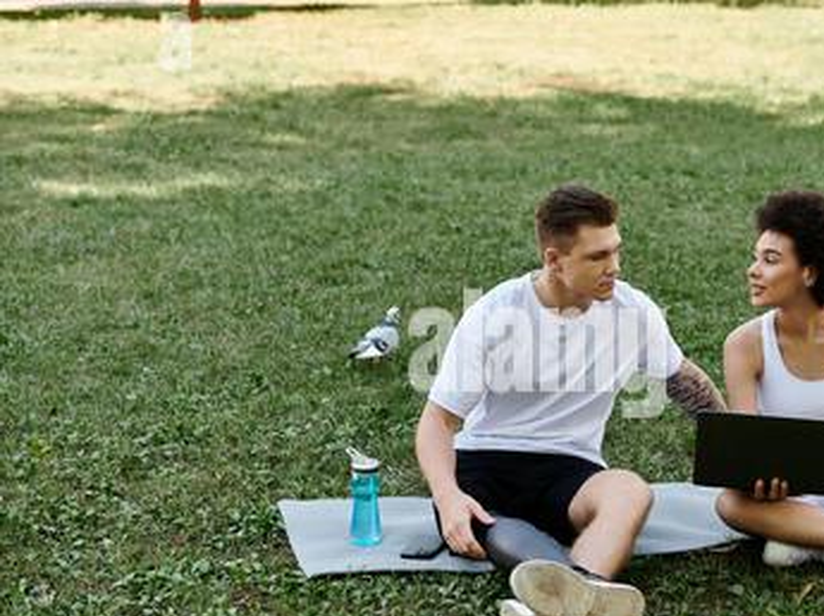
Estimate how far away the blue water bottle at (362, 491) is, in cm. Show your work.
Edge pixels: (363, 452), (366, 547)
True span ≈ 25.9 cm
Span in pixels = √((366 - 363)² + (547 - 452)²) = 95 px
Focal length ≈ 1660 px
Depth = focal length × true span / span in pixels = 1660 × 25.9 / 95 = 452.6 cm
